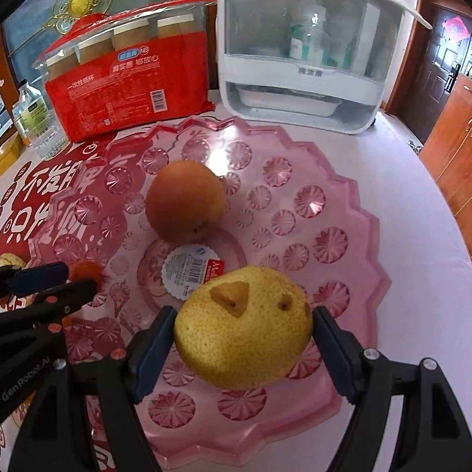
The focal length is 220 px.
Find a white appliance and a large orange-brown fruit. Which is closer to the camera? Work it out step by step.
White appliance: at (305, 69), depth ~ 20.7 cm
Large orange-brown fruit: at (185, 202), depth ~ 15.8 cm
Compare the depths: 15.8 < 20.7
Closer to the camera: large orange-brown fruit
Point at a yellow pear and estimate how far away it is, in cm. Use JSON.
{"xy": [243, 327], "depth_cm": 8.7}
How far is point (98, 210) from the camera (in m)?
0.177
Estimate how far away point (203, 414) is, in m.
0.098
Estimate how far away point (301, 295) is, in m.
0.103
